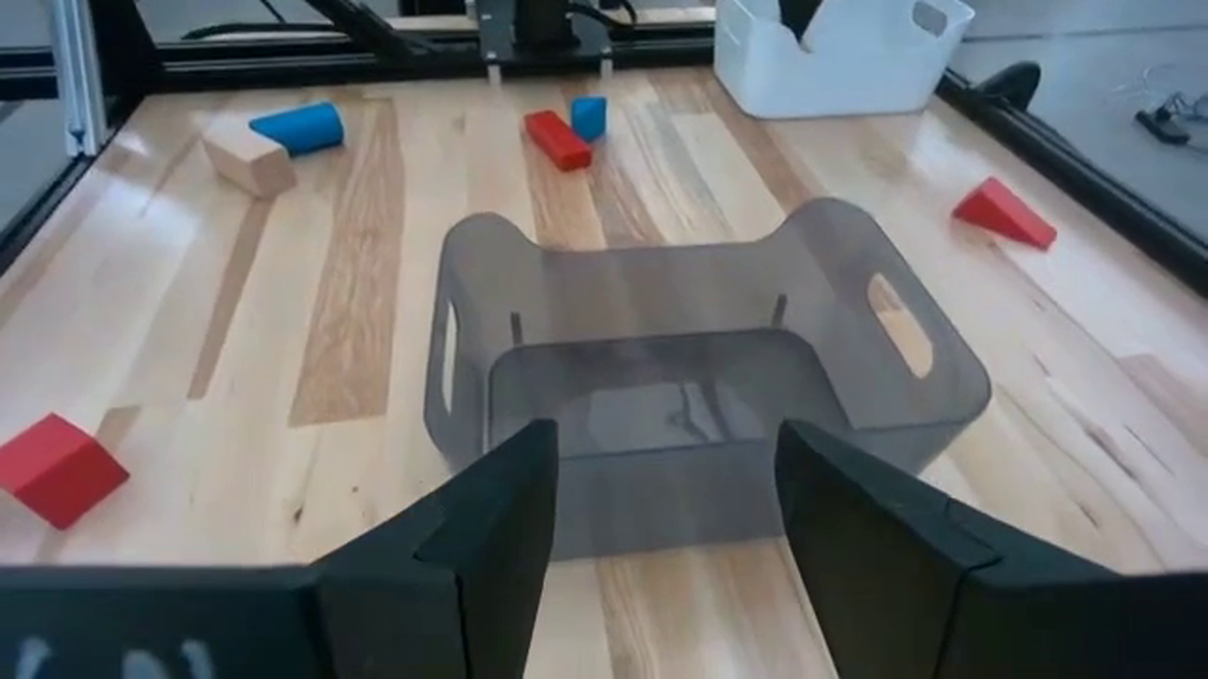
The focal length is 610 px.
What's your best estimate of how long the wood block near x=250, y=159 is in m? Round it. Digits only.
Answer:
0.07
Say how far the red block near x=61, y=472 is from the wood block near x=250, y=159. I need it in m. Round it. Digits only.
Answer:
0.24
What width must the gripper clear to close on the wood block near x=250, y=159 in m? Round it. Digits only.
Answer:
0.04
